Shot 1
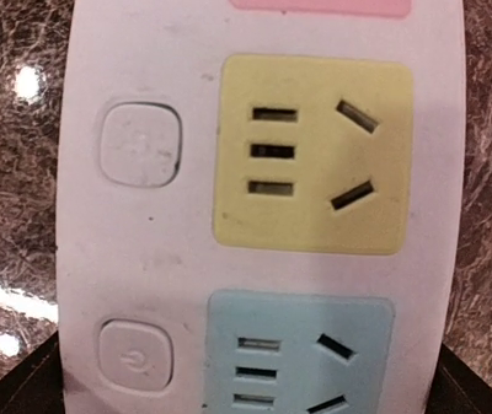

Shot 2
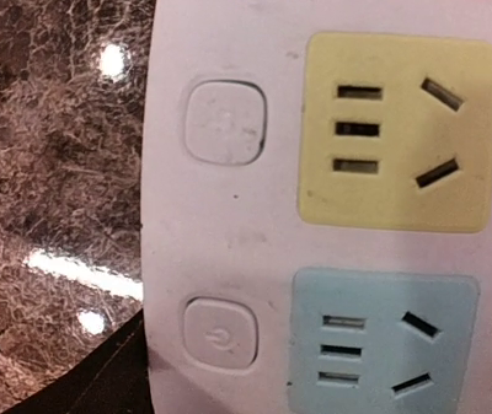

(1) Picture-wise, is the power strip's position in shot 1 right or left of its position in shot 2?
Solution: left
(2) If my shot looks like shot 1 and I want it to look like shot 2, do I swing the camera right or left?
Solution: left
